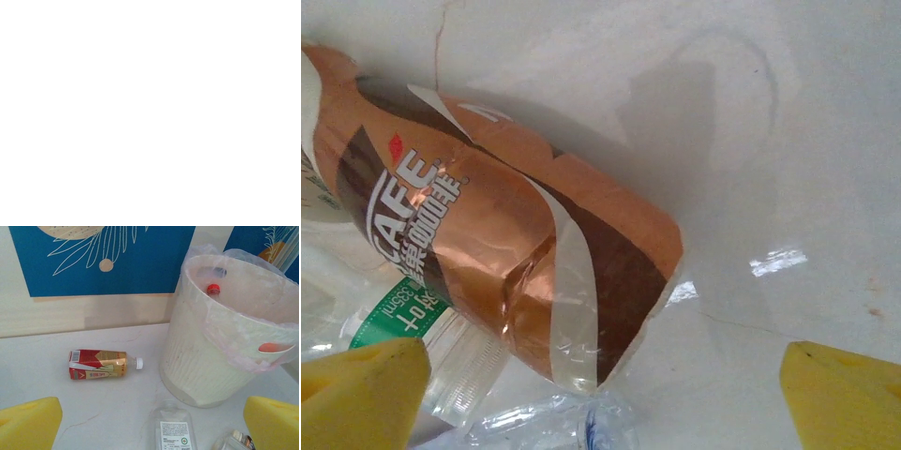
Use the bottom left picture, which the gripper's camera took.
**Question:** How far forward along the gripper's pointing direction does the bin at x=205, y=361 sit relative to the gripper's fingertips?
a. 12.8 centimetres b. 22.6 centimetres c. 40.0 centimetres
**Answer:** b. 22.6 centimetres

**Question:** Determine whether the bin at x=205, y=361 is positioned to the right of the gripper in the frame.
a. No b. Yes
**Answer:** b. Yes

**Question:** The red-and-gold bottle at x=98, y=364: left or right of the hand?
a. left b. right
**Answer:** a. left

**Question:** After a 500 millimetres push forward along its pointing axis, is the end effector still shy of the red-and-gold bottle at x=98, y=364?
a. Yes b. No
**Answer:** b. No

